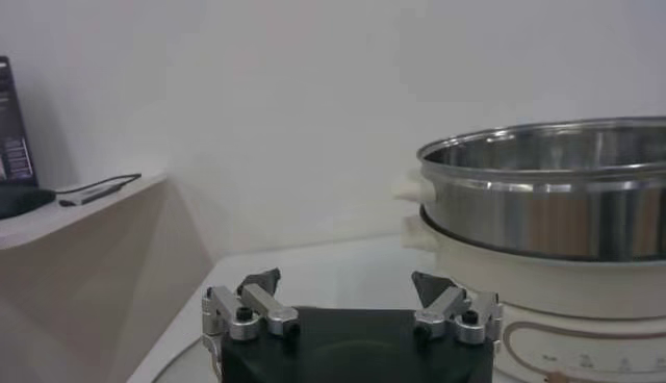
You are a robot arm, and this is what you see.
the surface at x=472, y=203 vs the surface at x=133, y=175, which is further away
the surface at x=133, y=175

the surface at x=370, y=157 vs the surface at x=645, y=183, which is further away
the surface at x=370, y=157

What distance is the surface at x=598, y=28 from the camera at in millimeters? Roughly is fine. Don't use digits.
five hundred ninety-five millimetres

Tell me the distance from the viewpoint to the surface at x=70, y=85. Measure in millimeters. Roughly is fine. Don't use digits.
six hundred fifty-nine millimetres

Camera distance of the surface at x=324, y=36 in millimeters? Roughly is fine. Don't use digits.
six hundred twenty-six millimetres

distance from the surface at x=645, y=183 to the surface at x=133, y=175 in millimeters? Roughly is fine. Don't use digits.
seven hundred twenty-six millimetres

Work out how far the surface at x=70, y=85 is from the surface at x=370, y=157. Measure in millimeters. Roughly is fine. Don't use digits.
six hundred three millimetres

